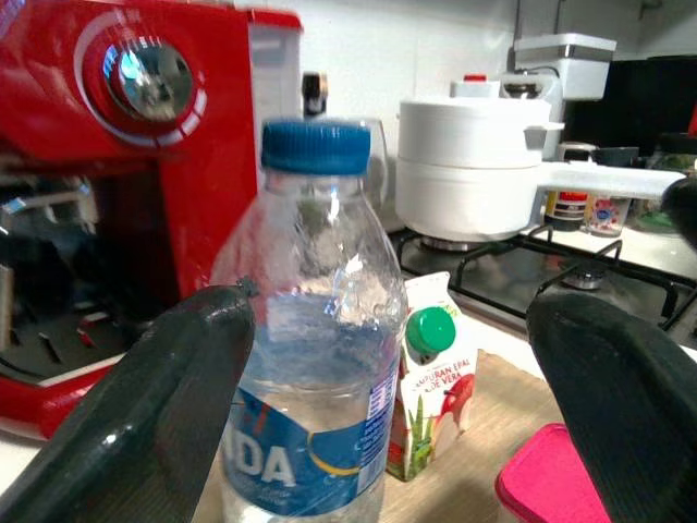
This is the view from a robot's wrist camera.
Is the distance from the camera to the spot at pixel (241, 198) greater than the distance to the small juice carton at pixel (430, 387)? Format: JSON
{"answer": true}
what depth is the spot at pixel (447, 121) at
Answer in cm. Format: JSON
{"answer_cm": 51.1}
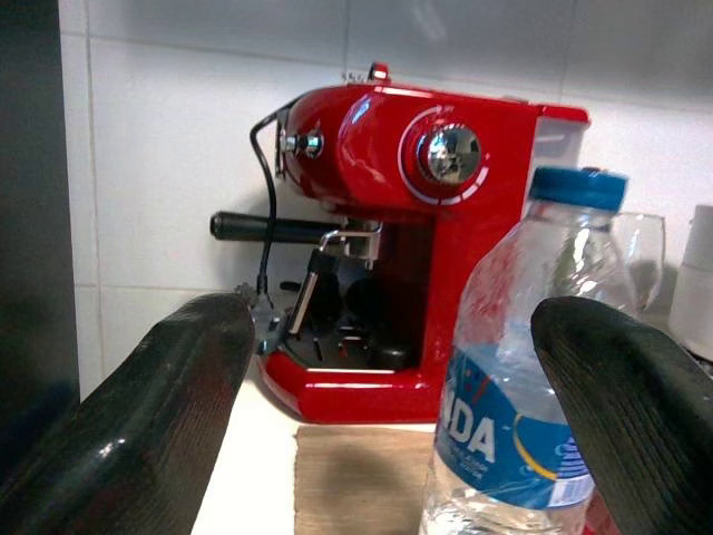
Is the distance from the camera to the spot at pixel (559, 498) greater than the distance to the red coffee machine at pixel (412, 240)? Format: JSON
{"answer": false}
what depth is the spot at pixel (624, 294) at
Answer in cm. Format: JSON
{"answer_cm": 15.1}
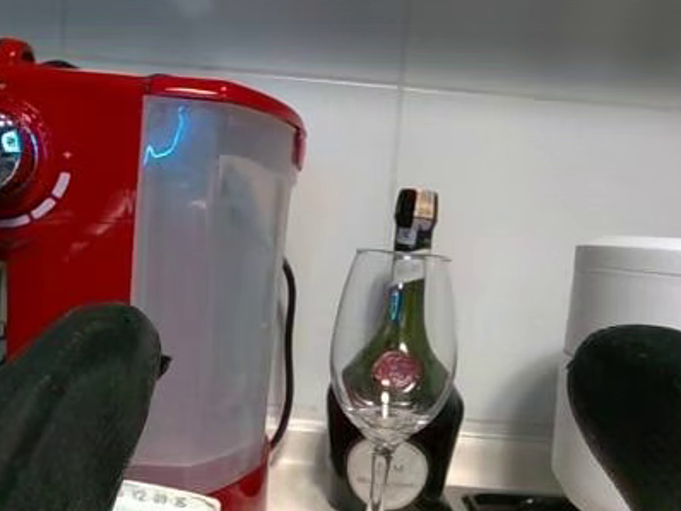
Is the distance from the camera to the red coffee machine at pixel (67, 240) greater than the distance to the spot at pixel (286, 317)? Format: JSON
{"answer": false}
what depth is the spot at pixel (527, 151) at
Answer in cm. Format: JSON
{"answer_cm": 60.4}
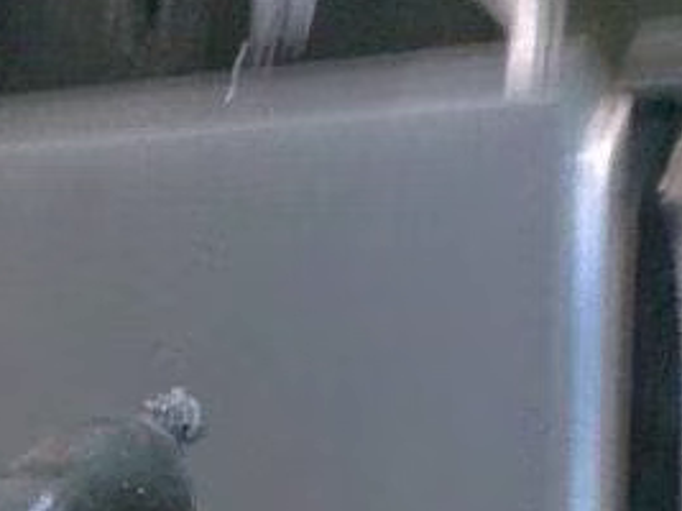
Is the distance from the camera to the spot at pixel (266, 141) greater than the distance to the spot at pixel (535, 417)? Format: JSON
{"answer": true}
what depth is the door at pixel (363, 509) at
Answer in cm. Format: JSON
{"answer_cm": 23.8}
